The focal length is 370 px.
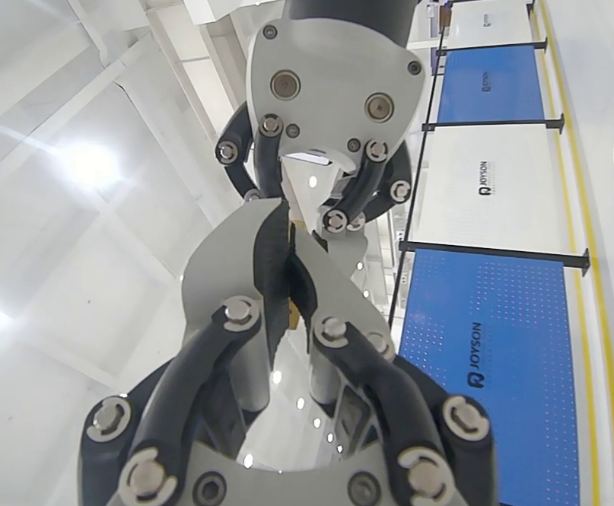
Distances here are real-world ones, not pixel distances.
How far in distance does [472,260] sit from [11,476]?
30.927ft

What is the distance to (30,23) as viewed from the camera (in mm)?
6055

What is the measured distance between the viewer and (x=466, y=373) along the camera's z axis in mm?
2074

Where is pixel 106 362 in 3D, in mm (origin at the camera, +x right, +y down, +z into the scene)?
(-4641, 2537, 8314)

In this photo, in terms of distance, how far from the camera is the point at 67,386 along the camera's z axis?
769.7 centimetres

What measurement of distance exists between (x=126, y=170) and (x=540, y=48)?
7.919 m

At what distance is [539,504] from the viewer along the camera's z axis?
1645 mm

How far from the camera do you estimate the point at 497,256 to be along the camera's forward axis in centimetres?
245.3

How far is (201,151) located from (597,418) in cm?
919.0

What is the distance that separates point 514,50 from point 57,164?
311.03 inches

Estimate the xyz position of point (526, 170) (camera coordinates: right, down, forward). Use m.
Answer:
(1.735, -0.654, 2.837)

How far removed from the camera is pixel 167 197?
29.293 feet

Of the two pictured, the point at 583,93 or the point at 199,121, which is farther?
the point at 199,121

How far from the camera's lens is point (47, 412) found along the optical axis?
7.431 metres

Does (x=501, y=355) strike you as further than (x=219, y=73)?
No

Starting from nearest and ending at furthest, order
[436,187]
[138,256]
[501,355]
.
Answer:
1. [501,355]
2. [436,187]
3. [138,256]

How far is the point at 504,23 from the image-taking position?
4246mm
